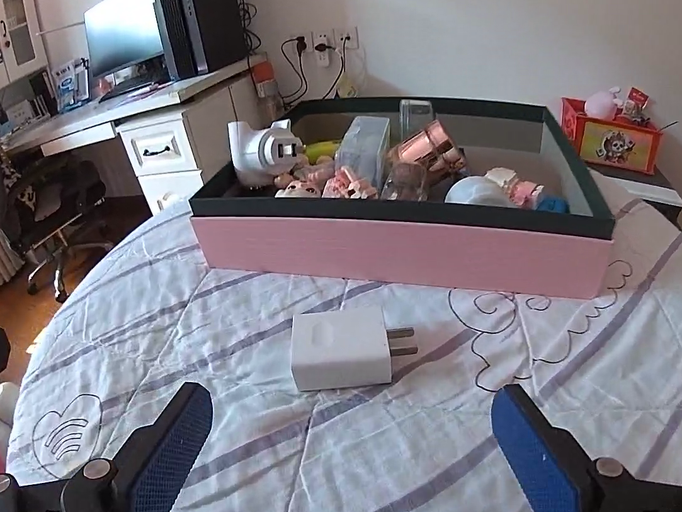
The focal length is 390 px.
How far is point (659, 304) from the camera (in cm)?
19.7
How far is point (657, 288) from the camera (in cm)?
20.7
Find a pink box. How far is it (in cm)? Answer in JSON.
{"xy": [407, 253], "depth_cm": 23.2}
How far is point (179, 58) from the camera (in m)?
1.023
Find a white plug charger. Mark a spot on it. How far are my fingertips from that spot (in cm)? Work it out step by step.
Where the fingertips would meet: pixel (352, 392), depth ≈ 12.9 cm
White plug charger: pixel (339, 350), depth ≈ 18.7 cm
Ahead = object depth − fingertip depth = 18.7 − 12.9 = 5.8 cm
Right of the fingertips ≈ -0.6 cm
Down from the fingertips ≈ -0.5 cm
Total distance = √(ahead² + right² + down²) = √(5.8² + (-0.6)² + (-0.5)²) = 5.9 cm
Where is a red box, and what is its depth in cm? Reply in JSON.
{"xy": [618, 140], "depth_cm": 93.9}
